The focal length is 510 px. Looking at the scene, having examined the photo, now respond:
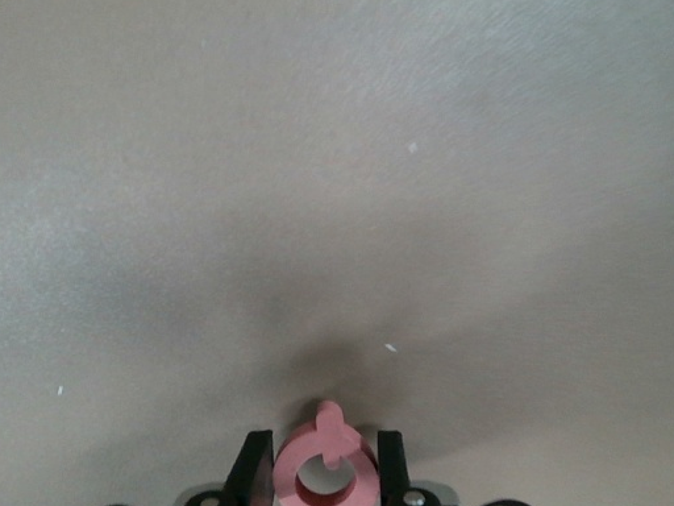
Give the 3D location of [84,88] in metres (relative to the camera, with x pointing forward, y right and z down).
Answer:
(0.152, -0.073, -0.047)

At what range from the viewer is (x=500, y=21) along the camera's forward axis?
0.472ft

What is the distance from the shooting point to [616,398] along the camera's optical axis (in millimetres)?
161

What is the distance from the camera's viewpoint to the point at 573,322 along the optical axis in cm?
15.7

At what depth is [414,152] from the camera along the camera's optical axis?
0.151 m

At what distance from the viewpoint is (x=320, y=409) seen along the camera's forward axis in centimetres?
15.7

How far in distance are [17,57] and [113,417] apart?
113mm

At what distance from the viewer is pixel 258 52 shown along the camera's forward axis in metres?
0.148

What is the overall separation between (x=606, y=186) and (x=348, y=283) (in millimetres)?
83

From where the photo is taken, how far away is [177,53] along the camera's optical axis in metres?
0.149

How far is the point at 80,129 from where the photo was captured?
0.154 meters

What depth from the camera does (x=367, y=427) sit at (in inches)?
6.52

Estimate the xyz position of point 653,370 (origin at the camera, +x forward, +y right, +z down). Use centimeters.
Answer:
(15.9, 10.3, 3.8)

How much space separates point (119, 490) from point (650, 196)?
0.647 feet

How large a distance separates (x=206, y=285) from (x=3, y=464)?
0.096m

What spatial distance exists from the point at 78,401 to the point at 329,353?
8.5cm

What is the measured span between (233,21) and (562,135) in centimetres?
10.0

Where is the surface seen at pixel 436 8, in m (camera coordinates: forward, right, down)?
(0.144, 0.028, -0.069)
